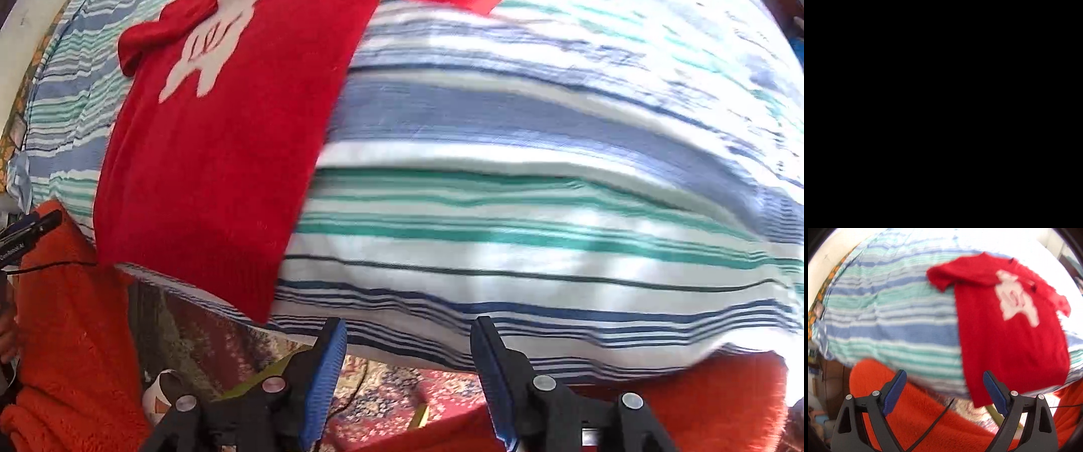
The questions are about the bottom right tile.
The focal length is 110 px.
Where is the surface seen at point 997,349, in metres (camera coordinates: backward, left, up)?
(-0.205, -0.112, -0.012)

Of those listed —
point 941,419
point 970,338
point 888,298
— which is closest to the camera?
point 941,419

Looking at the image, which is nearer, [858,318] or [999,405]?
[999,405]

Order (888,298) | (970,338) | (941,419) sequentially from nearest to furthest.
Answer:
1. (941,419)
2. (970,338)
3. (888,298)

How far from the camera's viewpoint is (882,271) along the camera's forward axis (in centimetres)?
36.5

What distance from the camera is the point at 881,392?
0.071 m

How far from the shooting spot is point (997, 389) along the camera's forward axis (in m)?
0.079

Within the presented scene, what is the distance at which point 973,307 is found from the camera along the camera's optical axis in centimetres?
24.5

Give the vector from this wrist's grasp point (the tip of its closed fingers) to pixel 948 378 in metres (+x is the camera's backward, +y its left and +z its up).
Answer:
(-0.091, -0.010, -0.041)

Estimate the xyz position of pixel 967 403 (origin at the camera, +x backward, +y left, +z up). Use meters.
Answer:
(-0.631, -0.160, -0.405)

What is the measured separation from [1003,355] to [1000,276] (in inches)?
9.87

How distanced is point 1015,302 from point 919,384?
33.4cm

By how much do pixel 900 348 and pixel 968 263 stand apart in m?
0.365

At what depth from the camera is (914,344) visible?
0.825ft

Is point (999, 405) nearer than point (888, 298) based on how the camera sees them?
Yes

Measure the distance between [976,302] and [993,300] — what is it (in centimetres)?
4.5

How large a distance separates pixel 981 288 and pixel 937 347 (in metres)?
0.204

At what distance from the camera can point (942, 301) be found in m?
0.275

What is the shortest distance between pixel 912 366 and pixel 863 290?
44.3cm

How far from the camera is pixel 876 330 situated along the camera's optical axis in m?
0.293

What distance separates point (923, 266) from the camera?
1.102ft

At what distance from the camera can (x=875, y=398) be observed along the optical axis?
0.063 metres

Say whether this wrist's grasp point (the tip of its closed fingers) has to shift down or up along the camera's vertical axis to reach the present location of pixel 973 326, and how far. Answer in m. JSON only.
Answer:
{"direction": "up", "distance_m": 0.072}

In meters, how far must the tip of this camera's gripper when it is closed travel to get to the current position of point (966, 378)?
0.098

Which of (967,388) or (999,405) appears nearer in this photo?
(999,405)

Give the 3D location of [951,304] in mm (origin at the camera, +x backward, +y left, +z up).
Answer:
(-265, -20, 100)

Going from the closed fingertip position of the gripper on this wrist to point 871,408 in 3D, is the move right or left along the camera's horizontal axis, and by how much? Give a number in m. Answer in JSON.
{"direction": "left", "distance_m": 0.052}
